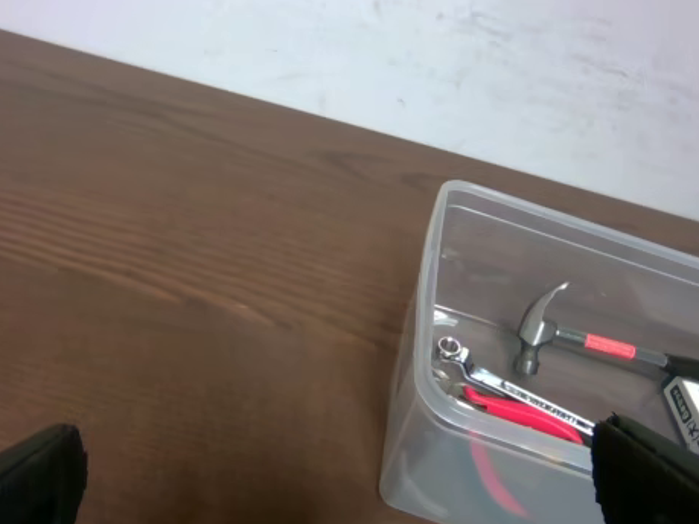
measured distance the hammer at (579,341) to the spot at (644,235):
293 mm.
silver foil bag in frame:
N.
